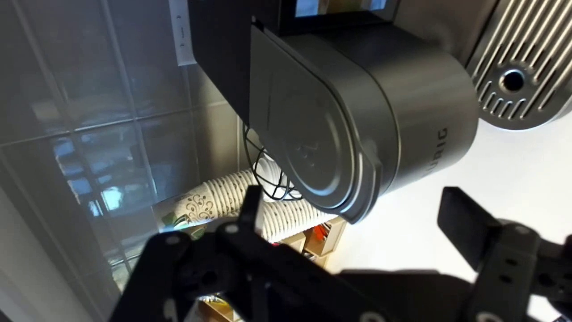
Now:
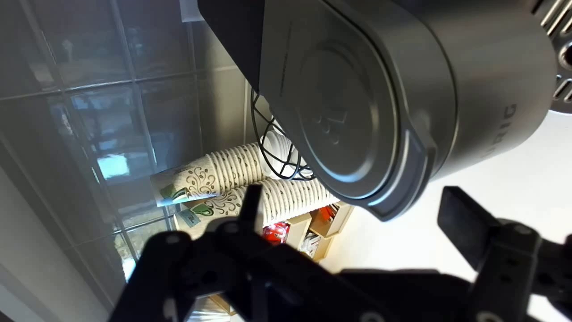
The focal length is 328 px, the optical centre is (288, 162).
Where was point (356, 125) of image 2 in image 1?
[325, 151]
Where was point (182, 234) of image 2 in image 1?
on the gripper
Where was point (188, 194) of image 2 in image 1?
[188, 220]
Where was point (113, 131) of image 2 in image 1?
[116, 164]
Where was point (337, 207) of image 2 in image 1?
[329, 226]
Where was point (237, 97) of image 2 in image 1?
[230, 130]
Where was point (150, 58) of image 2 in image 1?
[150, 98]
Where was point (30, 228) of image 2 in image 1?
[39, 262]
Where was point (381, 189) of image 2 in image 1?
[348, 199]
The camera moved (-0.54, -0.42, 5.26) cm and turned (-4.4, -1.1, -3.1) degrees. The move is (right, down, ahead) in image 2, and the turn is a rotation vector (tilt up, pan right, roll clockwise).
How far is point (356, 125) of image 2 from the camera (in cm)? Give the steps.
Match in image 1: (325, 151)
Lens distortion: small
Corrected for the turn = (325, 151) rotated by (4.4, 1.1, 3.1) degrees = (333, 128)
Shift in x = 333 − 356 = -23 px
Pixels from centre = 333 − 288 = 45 px
Depth = (focal length × move right − pixels from centre × move ahead) ÷ shift = (328 × (-0.54) − 45 × 5.26) ÷ (-23) = (-177.12 − 236.7) ÷ (-23) = -413.82 ÷ (-23) = 18.0 cm
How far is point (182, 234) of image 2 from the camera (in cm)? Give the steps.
Match in image 1: it moves with the camera, so can't triangulate
Depth ≈ 11.1 cm
